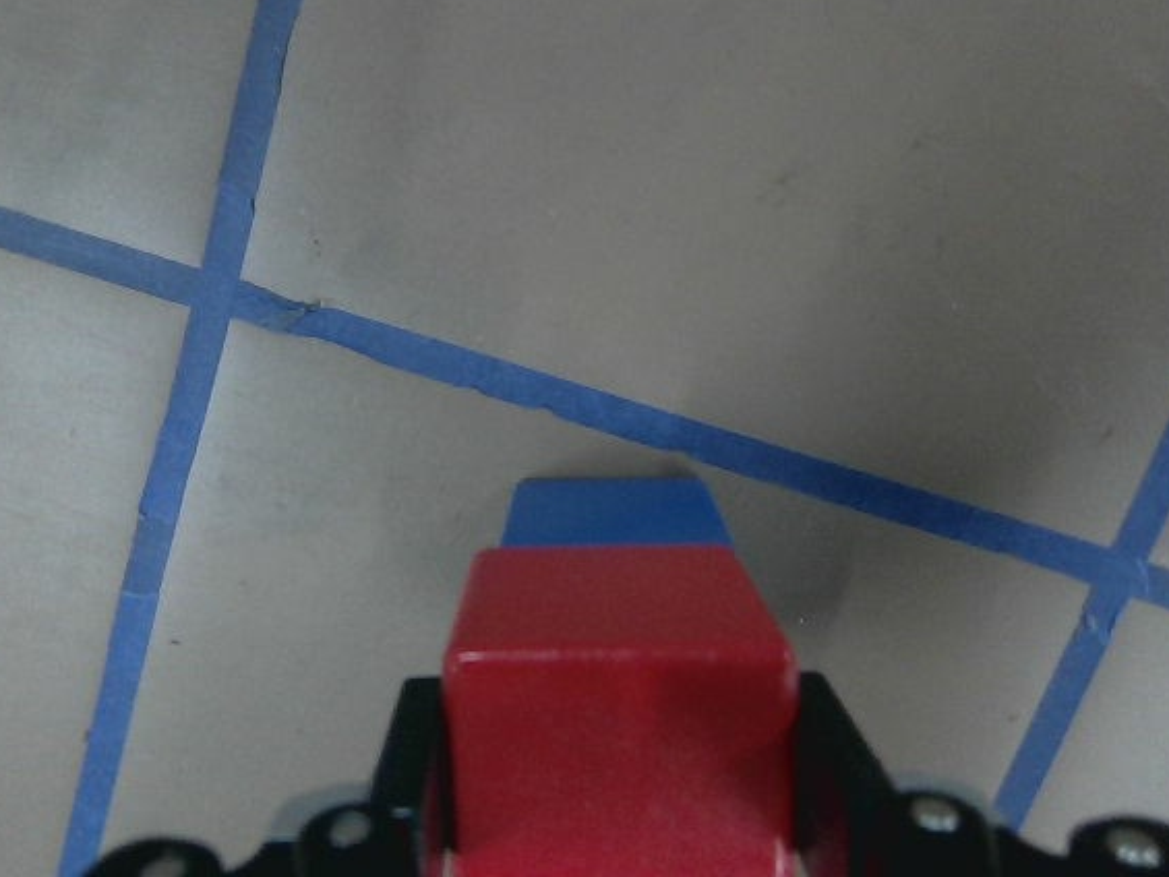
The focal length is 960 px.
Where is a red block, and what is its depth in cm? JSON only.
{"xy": [621, 679], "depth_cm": 13.9}
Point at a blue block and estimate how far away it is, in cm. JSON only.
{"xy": [621, 509], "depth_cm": 21.8}
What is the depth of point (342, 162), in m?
0.230
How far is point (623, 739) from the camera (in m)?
0.140
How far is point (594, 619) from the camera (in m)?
0.150
